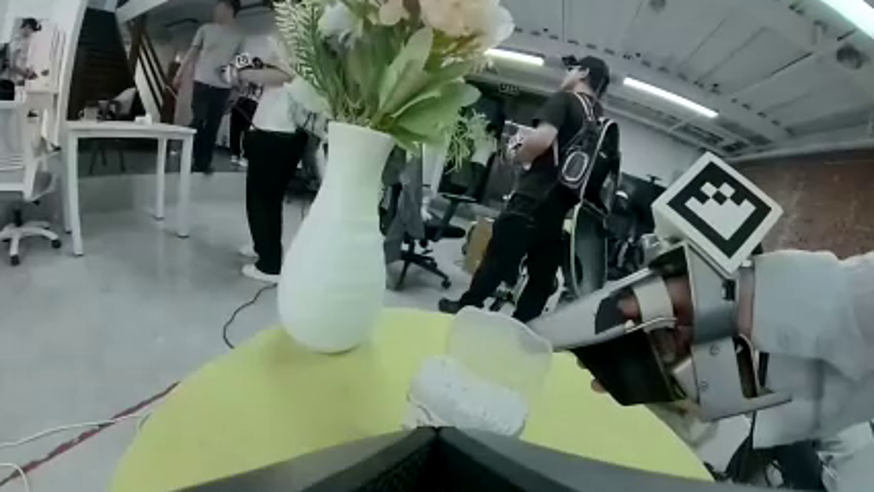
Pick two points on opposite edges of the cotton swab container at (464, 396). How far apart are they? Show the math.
Actual size ≈ 6.3 cm
Opposite edges: (430, 359), (527, 403)
Size in the image = √((527 − 430)² + (403 − 359)²) = 107 px
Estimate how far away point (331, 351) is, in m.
0.27
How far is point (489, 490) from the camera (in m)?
0.08
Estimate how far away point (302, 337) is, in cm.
25.9
